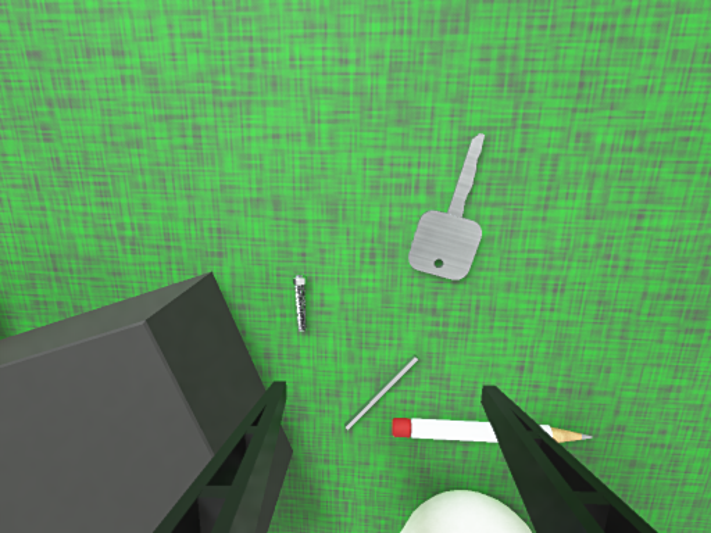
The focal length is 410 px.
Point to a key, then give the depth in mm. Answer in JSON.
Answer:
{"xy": [449, 228], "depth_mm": 168}

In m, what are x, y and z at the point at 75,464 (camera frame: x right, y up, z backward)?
(-0.104, -0.074, -0.154)

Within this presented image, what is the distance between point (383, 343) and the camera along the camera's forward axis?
0.19 m

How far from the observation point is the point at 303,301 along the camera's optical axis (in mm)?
182

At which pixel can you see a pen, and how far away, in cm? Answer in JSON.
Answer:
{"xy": [464, 430], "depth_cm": 19.0}

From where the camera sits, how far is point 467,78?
0.15 m

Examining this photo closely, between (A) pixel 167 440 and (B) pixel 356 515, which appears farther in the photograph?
(B) pixel 356 515

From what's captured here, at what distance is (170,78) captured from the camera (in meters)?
0.16

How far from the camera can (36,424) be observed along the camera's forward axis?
15.0 centimetres

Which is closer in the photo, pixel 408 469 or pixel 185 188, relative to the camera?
pixel 185 188

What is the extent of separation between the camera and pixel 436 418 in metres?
0.20

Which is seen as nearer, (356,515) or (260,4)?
(260,4)

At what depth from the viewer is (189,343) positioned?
154 mm

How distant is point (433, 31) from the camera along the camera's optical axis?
0.15 metres

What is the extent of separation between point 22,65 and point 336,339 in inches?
6.73

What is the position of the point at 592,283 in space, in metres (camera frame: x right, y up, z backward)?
(0.099, -0.007, -0.173)

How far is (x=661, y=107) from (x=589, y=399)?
12.4 centimetres

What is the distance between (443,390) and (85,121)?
19.4 centimetres

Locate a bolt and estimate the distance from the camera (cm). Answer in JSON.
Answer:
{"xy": [300, 301], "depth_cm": 18.1}

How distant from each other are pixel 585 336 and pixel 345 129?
0.14 m
